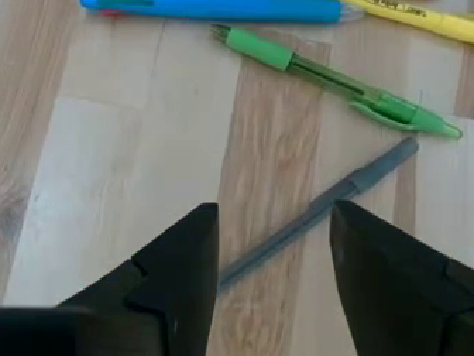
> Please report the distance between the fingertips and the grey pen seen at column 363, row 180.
5.3 in.
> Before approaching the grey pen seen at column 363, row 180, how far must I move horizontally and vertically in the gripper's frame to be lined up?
2.1 in right, 1.6 in down.
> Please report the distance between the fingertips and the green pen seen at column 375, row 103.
5.8 in.
